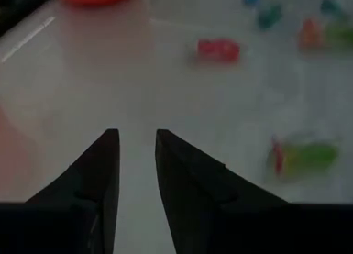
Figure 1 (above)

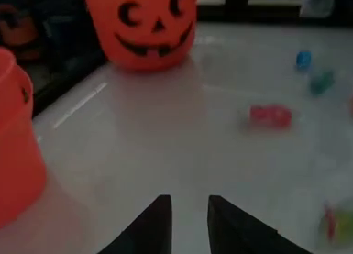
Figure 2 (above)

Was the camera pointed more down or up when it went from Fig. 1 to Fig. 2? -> up
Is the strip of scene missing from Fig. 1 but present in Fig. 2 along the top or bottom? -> top
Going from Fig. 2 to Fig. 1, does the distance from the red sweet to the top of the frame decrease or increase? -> decrease
